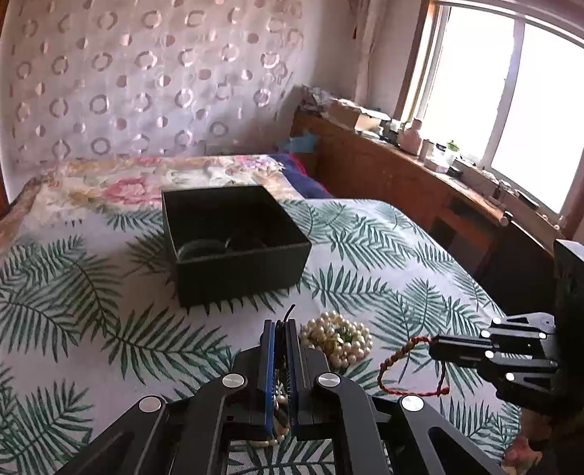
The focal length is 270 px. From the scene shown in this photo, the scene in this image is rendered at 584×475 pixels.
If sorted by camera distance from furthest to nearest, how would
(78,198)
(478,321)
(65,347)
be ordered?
(78,198) → (478,321) → (65,347)

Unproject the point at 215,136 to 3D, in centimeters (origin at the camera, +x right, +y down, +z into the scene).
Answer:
(-60.9, -82.5, 199.5)

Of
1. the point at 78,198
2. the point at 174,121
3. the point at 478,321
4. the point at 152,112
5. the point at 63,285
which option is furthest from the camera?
the point at 174,121

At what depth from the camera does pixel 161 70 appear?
147.7 cm

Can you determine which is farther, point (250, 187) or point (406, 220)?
point (406, 220)

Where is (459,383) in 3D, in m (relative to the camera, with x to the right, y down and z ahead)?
(0.182, 0.150, 0.213)

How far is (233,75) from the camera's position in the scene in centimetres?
176.0

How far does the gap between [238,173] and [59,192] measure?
84.9 cm

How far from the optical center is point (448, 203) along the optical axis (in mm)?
1221

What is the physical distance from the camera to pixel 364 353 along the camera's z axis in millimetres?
226

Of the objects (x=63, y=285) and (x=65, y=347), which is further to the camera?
(x=63, y=285)

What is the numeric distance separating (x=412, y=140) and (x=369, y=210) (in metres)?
1.398

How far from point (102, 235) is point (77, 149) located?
1.886 m

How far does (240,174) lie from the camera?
126.5cm

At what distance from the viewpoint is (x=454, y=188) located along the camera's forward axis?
118.3cm

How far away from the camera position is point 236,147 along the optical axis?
2.128 meters

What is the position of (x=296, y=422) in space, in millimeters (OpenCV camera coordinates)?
(2, 52, 63)

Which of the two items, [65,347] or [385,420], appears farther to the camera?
[65,347]

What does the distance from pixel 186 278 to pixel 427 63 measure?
2.299 m

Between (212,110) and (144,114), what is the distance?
532mm

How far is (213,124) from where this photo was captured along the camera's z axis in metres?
1.933

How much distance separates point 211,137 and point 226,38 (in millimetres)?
835

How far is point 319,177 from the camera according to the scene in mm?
2062
